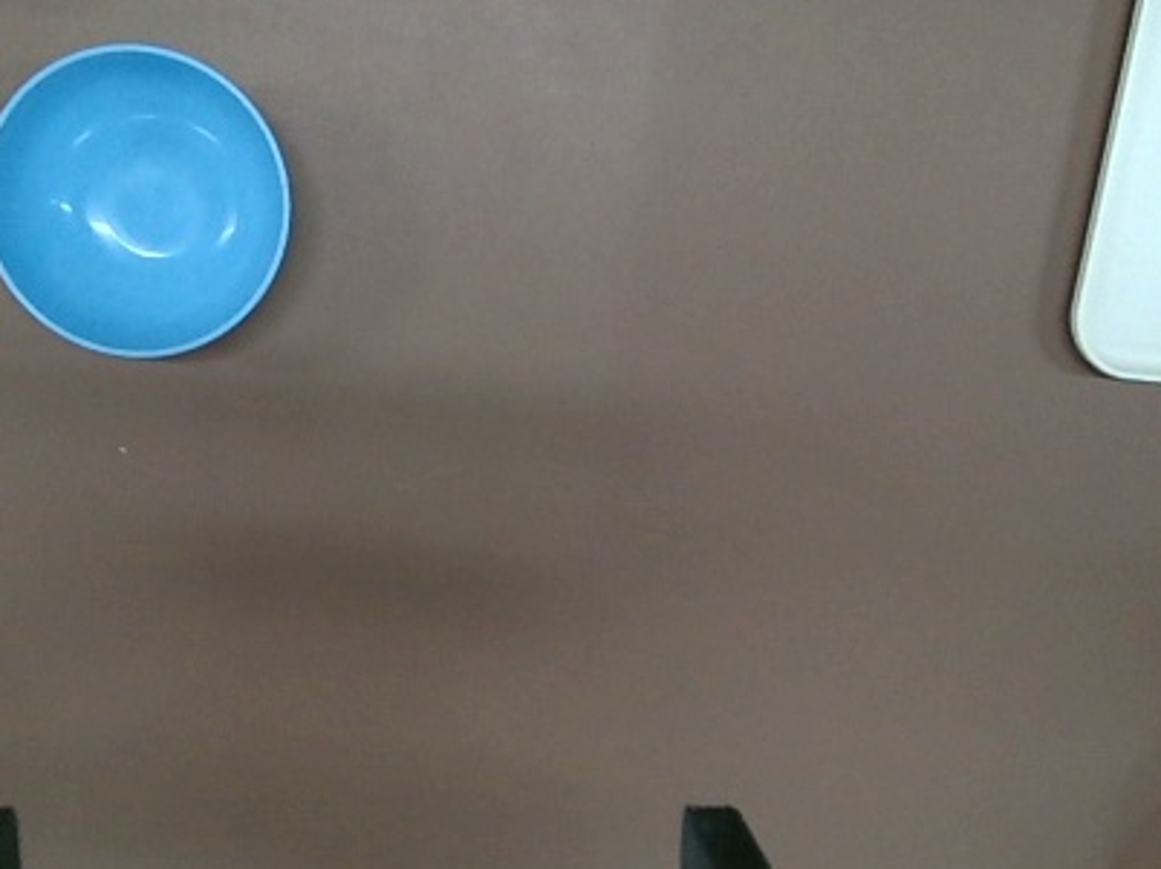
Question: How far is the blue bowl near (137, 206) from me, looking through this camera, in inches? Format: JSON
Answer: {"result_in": 20.6}

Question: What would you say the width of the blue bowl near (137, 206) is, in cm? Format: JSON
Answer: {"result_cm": 13.5}

